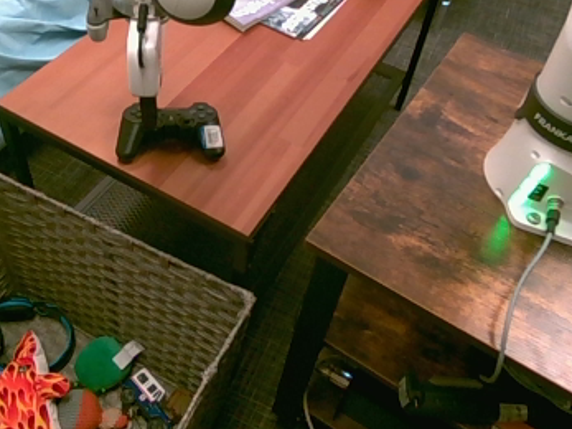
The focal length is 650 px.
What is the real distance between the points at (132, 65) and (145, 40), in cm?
3.3
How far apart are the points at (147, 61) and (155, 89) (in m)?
0.039
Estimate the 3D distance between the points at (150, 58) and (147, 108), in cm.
11.9
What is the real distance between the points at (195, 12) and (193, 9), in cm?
0.4
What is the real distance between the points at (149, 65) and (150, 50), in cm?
1.8
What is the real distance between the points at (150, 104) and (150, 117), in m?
0.028
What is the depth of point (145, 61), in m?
0.751
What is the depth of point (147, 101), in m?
0.845
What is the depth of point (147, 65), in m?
0.754
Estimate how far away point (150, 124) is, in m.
0.886
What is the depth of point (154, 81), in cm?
76.8
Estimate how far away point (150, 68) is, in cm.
75.7
